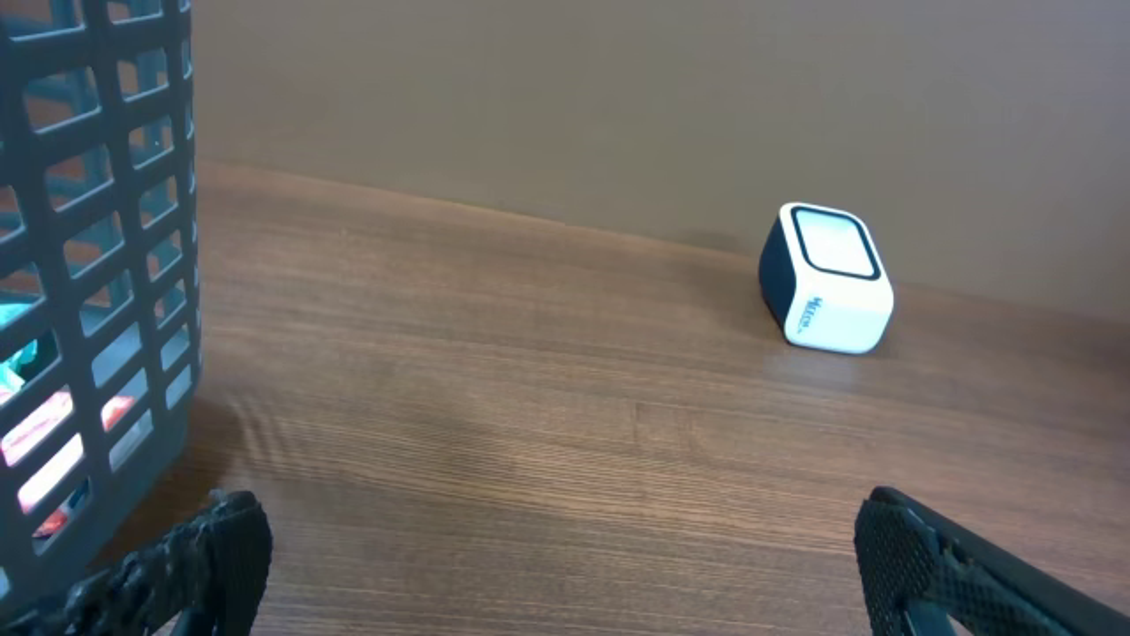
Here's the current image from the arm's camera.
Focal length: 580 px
<question>How much jaw opening does the scanner seen at [827, 280] require (centimeters)? Leave out the unit.</question>
<answer>11.4</answer>
<question>Tell me how far into the scene the scanner seen at [827, 280] sits, measured from the camera. Use centimeters. Leave out the unit.</question>
<answer>47.4</answer>
